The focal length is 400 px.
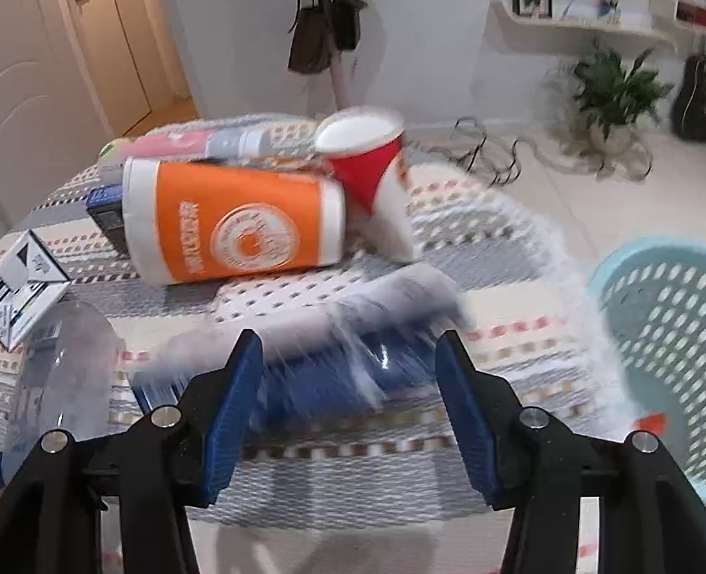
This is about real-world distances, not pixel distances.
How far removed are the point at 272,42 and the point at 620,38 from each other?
1.604 m

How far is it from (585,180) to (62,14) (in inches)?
108.70

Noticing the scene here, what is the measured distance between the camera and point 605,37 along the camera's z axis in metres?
1.259

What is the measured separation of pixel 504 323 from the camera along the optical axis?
20.4 centimetres

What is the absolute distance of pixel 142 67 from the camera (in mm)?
2498

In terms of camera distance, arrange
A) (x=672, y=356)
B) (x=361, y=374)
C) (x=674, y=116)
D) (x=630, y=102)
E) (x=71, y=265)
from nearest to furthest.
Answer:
1. (x=361, y=374)
2. (x=71, y=265)
3. (x=672, y=356)
4. (x=630, y=102)
5. (x=674, y=116)

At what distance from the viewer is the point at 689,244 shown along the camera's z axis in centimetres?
29.7

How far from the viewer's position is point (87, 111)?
5.666 ft

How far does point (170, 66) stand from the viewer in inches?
100.89

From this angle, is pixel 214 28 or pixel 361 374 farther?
pixel 214 28

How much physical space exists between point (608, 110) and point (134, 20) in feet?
10.550

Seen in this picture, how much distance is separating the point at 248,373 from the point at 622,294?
38.1 cm

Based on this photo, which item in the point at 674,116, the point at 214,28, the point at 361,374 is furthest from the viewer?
the point at 674,116

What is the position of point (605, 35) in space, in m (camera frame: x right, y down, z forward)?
(1.163, -1.099, 1.252)

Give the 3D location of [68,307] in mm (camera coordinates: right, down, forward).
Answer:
(-170, 17, 194)

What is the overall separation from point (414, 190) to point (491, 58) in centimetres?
158.0

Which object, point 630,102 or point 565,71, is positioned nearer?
point 630,102

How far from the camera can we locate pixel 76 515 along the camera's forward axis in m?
0.050

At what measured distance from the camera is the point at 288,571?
13.7 centimetres

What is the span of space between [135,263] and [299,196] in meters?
0.102

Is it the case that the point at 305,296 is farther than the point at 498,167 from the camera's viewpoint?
No

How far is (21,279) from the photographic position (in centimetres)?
15.7

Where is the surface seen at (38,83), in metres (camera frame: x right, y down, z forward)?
(-1.523, -0.920, 1.257)
